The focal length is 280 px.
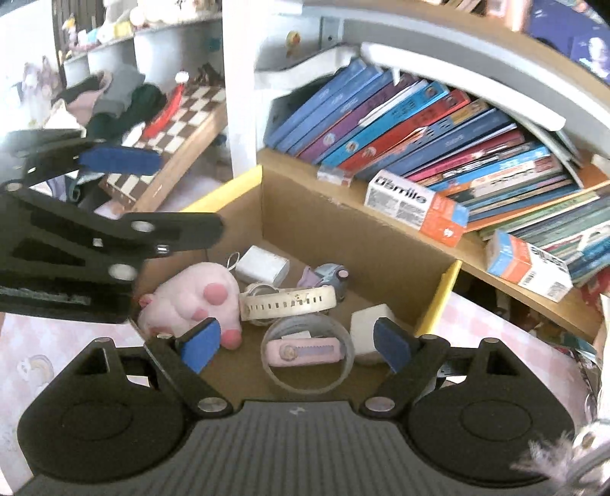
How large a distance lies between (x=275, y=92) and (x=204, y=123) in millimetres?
125

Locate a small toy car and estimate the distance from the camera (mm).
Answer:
[327,275], 307 mm

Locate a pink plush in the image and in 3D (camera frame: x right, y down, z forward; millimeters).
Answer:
(190, 301), at (-93, 42, 239)

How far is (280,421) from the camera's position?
5.1cm

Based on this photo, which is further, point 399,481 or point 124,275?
point 124,275

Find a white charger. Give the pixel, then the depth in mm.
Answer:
(263, 264), 331 mm

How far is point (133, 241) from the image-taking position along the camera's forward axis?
9.0cm

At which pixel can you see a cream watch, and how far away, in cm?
(289, 301), 24.1 cm

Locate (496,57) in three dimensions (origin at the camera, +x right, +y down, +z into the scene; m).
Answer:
(0.263, -0.257, 0.232)

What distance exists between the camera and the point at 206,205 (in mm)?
272

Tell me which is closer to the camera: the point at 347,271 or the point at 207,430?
the point at 207,430

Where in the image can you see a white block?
(368, 326)

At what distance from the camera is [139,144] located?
0.436 metres

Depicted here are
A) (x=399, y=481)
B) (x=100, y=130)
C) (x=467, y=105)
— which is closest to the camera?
(x=399, y=481)

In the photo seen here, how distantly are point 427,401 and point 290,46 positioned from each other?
0.548m

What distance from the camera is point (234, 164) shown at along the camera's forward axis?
45.3 centimetres

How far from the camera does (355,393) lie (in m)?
0.252

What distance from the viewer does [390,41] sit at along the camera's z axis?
40.4 centimetres

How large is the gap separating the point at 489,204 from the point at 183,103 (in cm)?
54.2

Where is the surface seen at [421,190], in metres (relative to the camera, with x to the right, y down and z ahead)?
(0.178, -0.089, 0.365)

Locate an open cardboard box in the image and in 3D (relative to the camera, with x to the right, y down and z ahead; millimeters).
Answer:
(316, 232), at (24, -24, 318)

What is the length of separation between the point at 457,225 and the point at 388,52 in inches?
9.19

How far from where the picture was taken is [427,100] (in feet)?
0.987
